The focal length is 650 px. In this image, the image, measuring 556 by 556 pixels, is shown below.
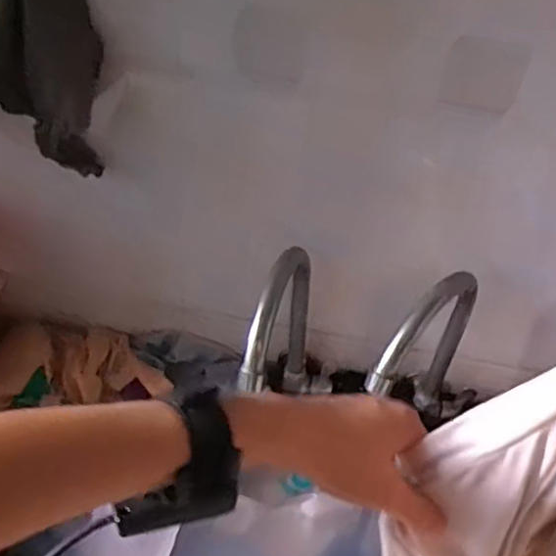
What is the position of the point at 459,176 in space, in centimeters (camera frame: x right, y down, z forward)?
(16.8, -9.4, 60.2)

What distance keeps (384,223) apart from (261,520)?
321 millimetres

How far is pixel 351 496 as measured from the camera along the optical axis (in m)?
0.36

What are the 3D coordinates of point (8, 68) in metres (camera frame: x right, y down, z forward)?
(-0.227, -0.177, 0.541)

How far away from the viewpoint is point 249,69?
53.9 cm

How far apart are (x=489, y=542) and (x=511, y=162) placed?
0.34 m

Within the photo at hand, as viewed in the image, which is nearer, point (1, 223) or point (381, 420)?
point (381, 420)

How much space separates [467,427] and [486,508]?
51 mm

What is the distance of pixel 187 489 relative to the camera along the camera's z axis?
0.32m

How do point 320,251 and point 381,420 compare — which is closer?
point 381,420

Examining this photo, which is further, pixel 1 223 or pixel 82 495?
pixel 1 223

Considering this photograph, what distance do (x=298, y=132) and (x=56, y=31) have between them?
0.708ft

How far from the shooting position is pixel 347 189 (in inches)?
23.91

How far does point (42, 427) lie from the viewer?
280mm

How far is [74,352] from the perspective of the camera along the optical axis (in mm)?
744

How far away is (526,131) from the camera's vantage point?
22.41 inches

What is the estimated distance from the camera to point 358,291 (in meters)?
0.67

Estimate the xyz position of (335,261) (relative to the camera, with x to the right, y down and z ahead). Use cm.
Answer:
(5.7, -1.6, 65.0)

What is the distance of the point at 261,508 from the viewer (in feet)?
2.18

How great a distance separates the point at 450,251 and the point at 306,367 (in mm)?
213

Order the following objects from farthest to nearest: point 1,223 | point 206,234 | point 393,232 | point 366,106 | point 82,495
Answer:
point 1,223
point 206,234
point 393,232
point 366,106
point 82,495

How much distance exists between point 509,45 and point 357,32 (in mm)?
126

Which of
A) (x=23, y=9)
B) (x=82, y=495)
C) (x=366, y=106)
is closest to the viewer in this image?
(x=82, y=495)
